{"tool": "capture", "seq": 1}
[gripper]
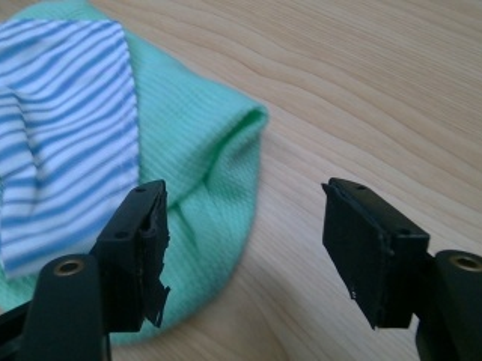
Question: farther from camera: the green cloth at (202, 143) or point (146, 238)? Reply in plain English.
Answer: Measured from the camera, the farther of the green cloth at (202, 143) and point (146, 238) is the green cloth at (202, 143).

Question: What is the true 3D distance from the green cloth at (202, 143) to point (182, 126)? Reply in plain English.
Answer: A string stretched from the green cloth at (202, 143) to point (182, 126) would measure 1.1 centimetres.

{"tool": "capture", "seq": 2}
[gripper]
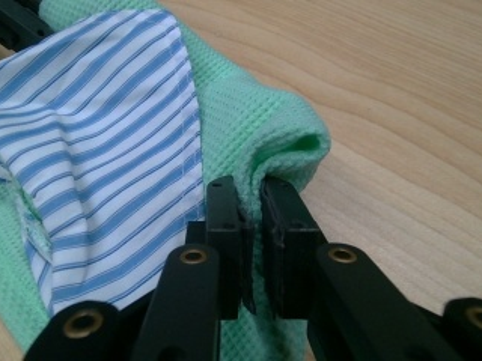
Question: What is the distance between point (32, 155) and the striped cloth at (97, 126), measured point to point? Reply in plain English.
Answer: Straight-line distance, point (32, 155) to the striped cloth at (97, 126): 3.3 centimetres.

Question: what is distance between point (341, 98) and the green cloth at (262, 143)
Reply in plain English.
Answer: Measured point to point, point (341, 98) and the green cloth at (262, 143) are 8.6 centimetres apart.

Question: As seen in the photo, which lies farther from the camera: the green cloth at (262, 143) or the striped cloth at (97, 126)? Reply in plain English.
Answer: Of the green cloth at (262, 143) and the striped cloth at (97, 126), the camera is farther from the striped cloth.

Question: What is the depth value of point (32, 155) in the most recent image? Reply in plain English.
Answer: The estimated depth of point (32, 155) in the most recent image from the camera is 10.5 centimetres.

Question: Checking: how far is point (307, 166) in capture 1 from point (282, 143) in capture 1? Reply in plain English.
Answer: The straight-line distance between point (307, 166) in capture 1 and point (282, 143) in capture 1 is 1.7 centimetres.

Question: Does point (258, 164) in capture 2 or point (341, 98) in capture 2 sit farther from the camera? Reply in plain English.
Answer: In terms of distance to the camera, between point (258, 164) in capture 2 and point (341, 98) in capture 2 the larger belongs to point (341, 98) in capture 2.

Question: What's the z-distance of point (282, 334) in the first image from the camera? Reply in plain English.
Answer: The photo places point (282, 334) in the first image at a depth of 12.0 centimetres.

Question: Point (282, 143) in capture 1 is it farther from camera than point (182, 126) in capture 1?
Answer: yes

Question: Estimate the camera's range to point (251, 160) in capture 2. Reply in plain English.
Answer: The distance from the camera to point (251, 160) in capture 2 is 9.5 centimetres.

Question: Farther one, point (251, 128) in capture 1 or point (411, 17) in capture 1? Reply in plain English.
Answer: In terms of distance to the camera, between point (251, 128) in capture 1 and point (411, 17) in capture 1 the larger belongs to point (411, 17) in capture 1.

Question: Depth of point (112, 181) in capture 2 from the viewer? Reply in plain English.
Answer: Point (112, 181) in capture 2 lies at roughly 11.8 centimetres from the camera.

